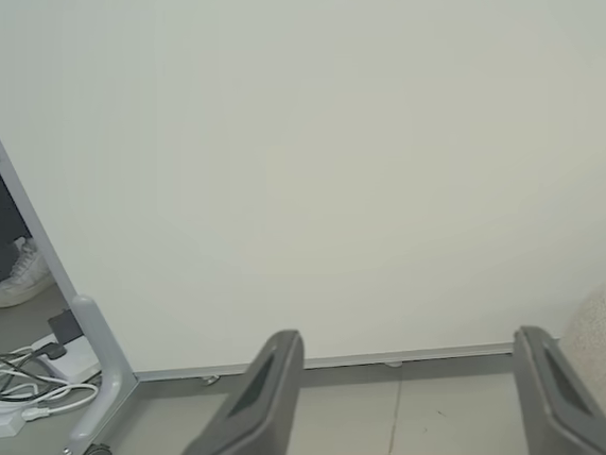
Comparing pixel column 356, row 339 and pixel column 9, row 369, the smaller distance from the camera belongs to pixel column 356, row 339.
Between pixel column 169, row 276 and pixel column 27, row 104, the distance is 30.0 centimetres.
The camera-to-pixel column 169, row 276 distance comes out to 88.4 centimetres.
